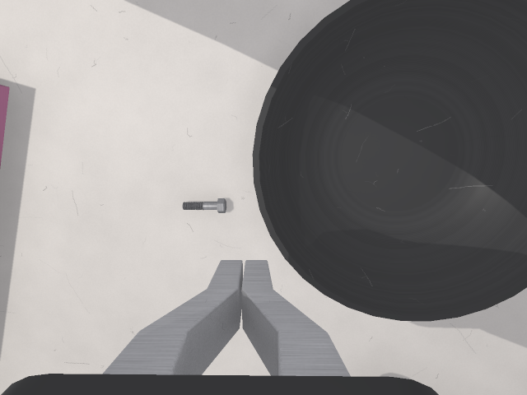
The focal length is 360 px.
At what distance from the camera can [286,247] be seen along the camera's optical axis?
0.576 feet

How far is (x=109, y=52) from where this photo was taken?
0.21 m

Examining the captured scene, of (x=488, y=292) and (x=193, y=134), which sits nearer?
(x=488, y=292)

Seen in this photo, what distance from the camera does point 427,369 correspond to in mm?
231

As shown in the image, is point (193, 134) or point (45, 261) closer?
point (193, 134)

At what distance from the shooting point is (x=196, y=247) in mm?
227

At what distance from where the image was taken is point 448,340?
0.741 feet

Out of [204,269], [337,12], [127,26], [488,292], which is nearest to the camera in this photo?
[337,12]

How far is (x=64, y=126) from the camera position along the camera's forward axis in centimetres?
21.8

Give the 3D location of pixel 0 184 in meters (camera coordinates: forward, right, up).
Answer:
(0.229, -0.166, 0.008)

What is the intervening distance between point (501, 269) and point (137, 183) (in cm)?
20.3

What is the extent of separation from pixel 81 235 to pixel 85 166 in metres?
0.04

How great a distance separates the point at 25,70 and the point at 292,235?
18.2 cm

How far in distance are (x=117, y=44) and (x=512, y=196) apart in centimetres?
22.8

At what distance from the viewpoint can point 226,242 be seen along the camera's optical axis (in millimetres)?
225

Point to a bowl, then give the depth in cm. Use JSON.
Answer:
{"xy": [401, 156], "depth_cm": 20.1}

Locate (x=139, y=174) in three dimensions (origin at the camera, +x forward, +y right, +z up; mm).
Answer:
(220, -75, 14)

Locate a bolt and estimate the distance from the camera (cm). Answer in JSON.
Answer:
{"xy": [207, 206], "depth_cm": 21.4}

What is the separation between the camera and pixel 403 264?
199 millimetres
